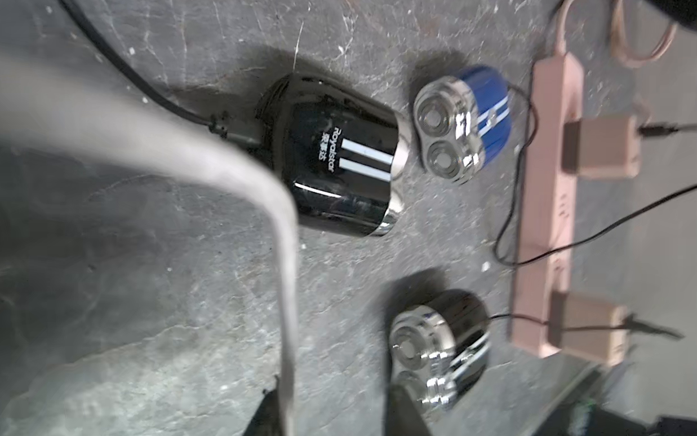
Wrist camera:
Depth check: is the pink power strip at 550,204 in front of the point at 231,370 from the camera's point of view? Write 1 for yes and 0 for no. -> 0
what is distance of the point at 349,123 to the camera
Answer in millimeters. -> 139 mm
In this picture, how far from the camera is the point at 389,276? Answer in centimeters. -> 21.3 cm
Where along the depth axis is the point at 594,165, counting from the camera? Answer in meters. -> 0.288 m
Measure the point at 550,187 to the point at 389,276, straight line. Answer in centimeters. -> 17.4 cm
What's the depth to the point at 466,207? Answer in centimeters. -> 26.4 cm
